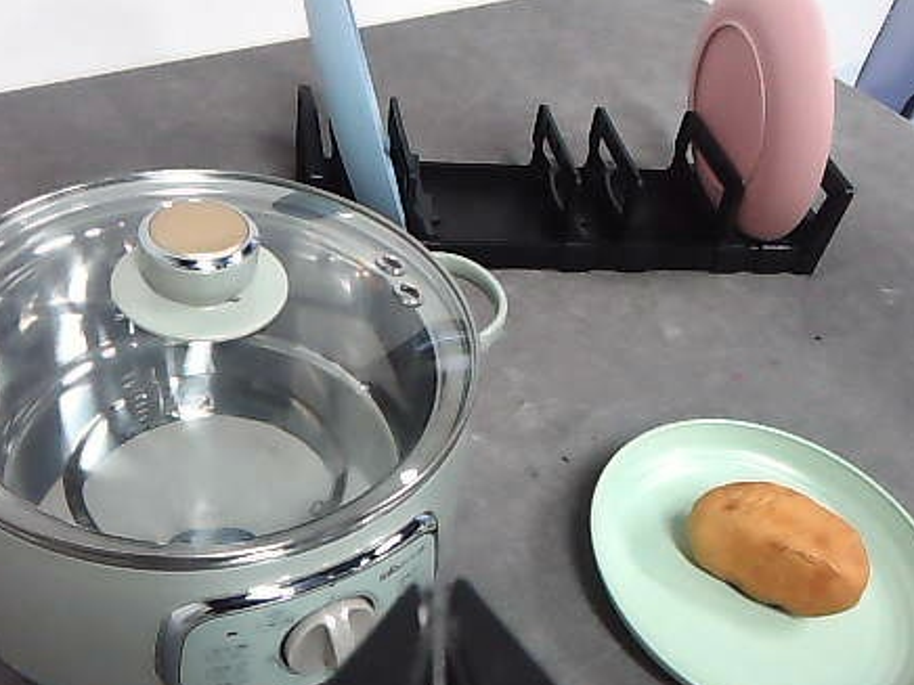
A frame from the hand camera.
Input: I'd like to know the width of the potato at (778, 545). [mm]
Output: 64 mm
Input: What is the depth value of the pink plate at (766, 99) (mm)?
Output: 648 mm
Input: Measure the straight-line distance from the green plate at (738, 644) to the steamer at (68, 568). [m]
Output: 0.341 m
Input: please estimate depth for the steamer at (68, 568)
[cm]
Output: 34.1 cm
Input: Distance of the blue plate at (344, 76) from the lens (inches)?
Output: 22.2 in
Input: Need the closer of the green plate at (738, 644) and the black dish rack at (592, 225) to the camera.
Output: The green plate
